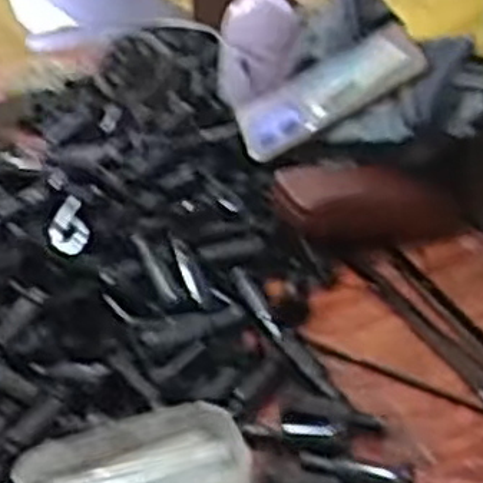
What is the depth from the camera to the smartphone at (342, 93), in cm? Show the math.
Opposite edges: (243, 140), (417, 44)
Real size across the line of sight ≈ 16.9 cm
Size in the image = √((417 − 243)² + (140 − 44)²) = 199 px
Focal length ≈ 970 px
Distance = focal length × real size ÷ size in the image = 970 × 16.9 ÷ 199 = 82.4 cm
